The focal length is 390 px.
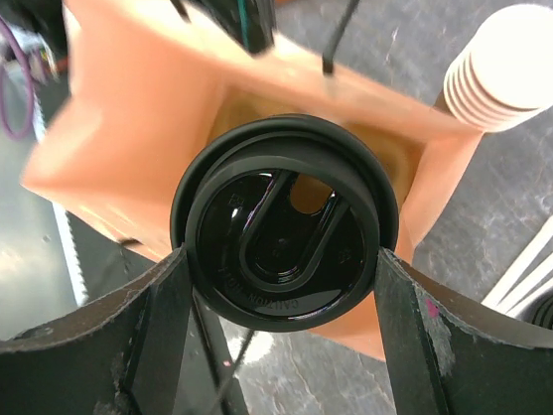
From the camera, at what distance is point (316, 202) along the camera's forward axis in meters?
0.14

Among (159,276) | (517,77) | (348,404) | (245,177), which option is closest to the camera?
(159,276)

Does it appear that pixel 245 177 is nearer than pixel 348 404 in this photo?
Yes

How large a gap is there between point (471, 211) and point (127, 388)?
447mm

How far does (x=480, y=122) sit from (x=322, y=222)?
29.3cm

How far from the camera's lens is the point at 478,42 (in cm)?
31.3

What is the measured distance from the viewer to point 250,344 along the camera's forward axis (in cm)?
44.4

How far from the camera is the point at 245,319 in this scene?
5.74 inches

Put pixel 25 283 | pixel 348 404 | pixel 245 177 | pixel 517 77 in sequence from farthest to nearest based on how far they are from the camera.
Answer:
pixel 25 283
pixel 348 404
pixel 517 77
pixel 245 177

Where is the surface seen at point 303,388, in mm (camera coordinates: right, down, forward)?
(30, 203, 433)

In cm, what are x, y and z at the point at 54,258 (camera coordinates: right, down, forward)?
(-26.7, 6.1, 47.2)

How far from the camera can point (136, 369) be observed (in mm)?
91

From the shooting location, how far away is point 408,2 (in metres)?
0.49

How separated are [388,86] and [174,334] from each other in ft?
1.44

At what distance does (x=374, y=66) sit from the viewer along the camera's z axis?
1.577 ft

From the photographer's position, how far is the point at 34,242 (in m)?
0.48

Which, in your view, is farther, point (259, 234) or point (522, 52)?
point (522, 52)

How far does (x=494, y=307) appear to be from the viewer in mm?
423

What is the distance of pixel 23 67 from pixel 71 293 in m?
0.30

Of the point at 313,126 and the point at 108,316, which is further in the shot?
the point at 313,126

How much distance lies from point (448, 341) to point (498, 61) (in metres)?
0.31

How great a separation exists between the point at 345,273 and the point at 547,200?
1.384 feet

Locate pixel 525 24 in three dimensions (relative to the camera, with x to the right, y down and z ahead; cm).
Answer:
(20.7, -15.2, 31.1)
